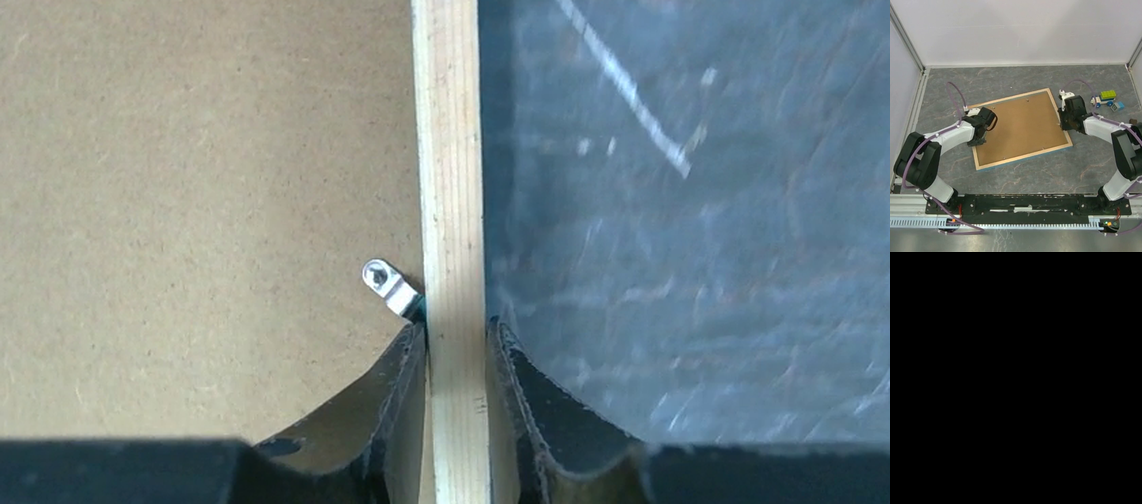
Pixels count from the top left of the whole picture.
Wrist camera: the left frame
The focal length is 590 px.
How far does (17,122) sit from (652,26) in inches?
6.11

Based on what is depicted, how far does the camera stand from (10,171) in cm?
14.5

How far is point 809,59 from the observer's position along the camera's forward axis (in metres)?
0.14

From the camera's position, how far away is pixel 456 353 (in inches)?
5.46

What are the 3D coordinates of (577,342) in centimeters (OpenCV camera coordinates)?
(3.7, 2.5, 16.1)

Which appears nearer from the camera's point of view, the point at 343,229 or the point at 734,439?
the point at 343,229

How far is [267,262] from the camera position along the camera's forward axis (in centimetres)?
14.4

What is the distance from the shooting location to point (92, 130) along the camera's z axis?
0.14 meters

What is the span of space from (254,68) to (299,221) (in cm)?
3.7

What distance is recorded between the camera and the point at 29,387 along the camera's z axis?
0.506ft

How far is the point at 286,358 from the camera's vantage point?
0.15 metres

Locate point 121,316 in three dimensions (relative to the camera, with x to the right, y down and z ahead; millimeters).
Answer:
(-81, 16, 148)

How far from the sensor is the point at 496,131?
5.96 inches

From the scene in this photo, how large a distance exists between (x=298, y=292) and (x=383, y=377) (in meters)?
0.05

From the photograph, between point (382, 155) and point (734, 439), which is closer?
point (382, 155)

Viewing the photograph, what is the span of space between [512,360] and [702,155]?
80mm

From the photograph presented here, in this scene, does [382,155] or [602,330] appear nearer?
[382,155]
